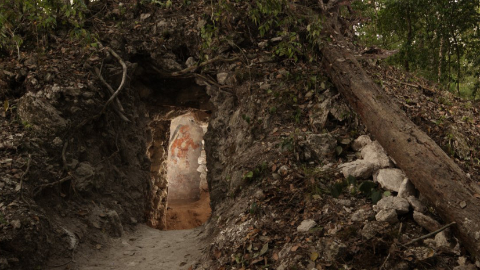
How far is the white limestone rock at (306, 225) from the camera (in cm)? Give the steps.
Edge pixels: (297, 231), (313, 220)
True size: about 18.1 cm
Apparent size = sqrt((313 - 297)^2 + (231 - 220)^2) = 19 px
Focal length: about 380 px
Depth = focal length * true size / apparent size = 380 * 18.1 / 19 = 362.0 cm
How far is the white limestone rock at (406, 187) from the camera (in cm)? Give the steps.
Edge pixels: (406, 177), (406, 198)
True size: about 19.0 cm
Apparent size = 198 - 177 = 21 px
Depth = focal length * true size / apparent size = 380 * 19.0 / 21 = 343.8 cm
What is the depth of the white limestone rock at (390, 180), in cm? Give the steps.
Edge pixels: (376, 177), (405, 177)
True size: about 28.0 cm
Apparent size = 405 - 376 = 29 px
Depth = focal length * true size / apparent size = 380 * 28.0 / 29 = 366.9 cm
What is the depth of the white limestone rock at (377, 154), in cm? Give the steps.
Edge pixels: (368, 142), (386, 167)
True size: about 32.0 cm
Apparent size = sqrt((386 - 368)^2 + (167 - 142)^2) = 31 px
Depth = focal length * true size / apparent size = 380 * 32.0 / 31 = 392.3 cm
